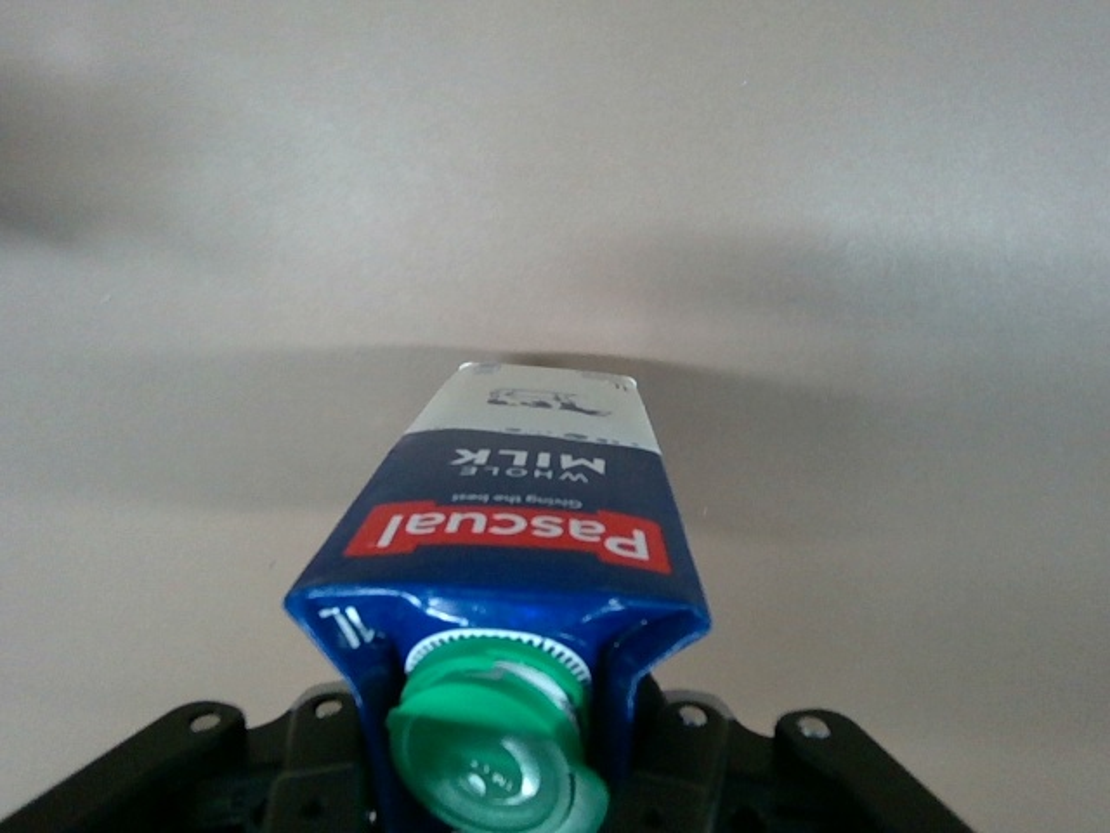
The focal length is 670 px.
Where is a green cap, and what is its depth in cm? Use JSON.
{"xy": [488, 719], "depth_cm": 10.2}
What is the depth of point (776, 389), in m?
0.343
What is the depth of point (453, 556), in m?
0.117
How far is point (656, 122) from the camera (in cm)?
30.8
